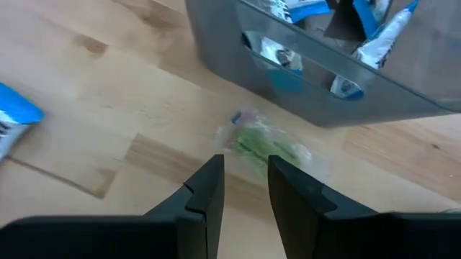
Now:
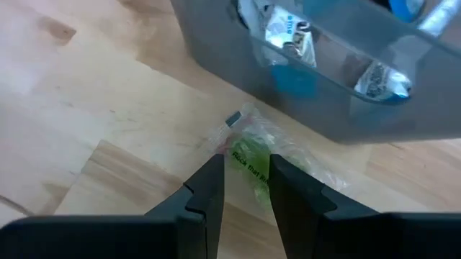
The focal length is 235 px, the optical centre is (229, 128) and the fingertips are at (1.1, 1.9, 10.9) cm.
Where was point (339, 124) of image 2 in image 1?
[320, 113]
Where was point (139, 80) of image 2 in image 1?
[160, 84]
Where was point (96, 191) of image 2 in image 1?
[138, 173]
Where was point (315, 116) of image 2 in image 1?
[301, 107]
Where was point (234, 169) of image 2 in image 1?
[239, 156]
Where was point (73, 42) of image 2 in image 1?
[106, 56]
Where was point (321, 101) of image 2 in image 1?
[305, 97]
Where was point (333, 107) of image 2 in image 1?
[314, 101]
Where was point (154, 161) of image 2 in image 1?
[180, 148]
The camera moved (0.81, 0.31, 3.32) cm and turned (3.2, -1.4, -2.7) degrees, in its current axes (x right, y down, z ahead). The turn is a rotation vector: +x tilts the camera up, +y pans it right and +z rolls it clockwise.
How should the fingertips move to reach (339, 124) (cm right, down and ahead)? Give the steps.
Match in image 1: (320, 113)
Lens distortion: small, but the shift is too small to rely on once the turn is undone
Estimated depth ≈ 10.4 cm
Right of the camera = (x − centre x) × depth / focal length = (339 − 229) × 10.4 / 235 = 4.9 cm
Down from the camera = (y − centre y) × depth / focal length = (124 − 128) × 10.4 / 235 = -0.2 cm
Offset = (right, down, depth) − fingertips = (4.9, -0.2, 10.4) − (1.1, 1.9, 10.9) = (3.8, -2.1, -0.5) cm
Is that point where the fingertips would close? no
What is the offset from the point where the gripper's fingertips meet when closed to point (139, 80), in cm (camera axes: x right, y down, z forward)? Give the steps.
Match in image 1: (160, 84)
Lens distortion: small
Without the rotation = (160, 84) rotated by (-3.2, 1.4, 2.7) degrees = (169, 95)
Parallax in x = 169 − 139 = 30 px
Pixels from centre = 169 − 229 = -60 px
Depth = (focal length × move right − pixels from centre × move ahead) / parallax = (235 × 0.81 − (-60) × 3.32) / 30 = (190.35 − (-199.2)) / 30 = 389.55 / 30 = 13.0 cm
Right of the camera = (x − centre x) × depth / focal length = (139 − 229) × 13.0 / 235 = -5.0 cm
Down from the camera = (y − centre y) × depth / focal length = (80 − 128) × 13.0 / 235 = -2.7 cm
Offset = (right, down, depth) − fingertips = (-5.0, -2.7, 13.0) − (1.1, 1.9, 10.9) = (-6.1, -4.6, 2.1) cm
Is that point where the fingertips would close? no
